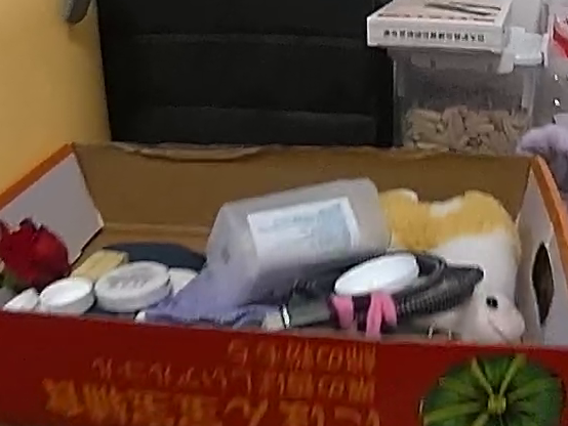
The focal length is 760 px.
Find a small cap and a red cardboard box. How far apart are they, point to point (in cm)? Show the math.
Small cap: pixel (134, 286), depth ≈ 38.8 cm
Red cardboard box: pixel (299, 392), depth ≈ 30.8 cm
Difference in the image plane ≈ 9.5 cm
Depth difference = 38.8 − 30.8 = 8.0 cm
Total distance = √(difference in the image plane² + depth difference²) = √(9.5² + 8.0²) = 12.4 cm
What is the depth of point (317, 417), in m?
0.314
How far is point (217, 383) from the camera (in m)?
0.313
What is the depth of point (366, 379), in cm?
29.9
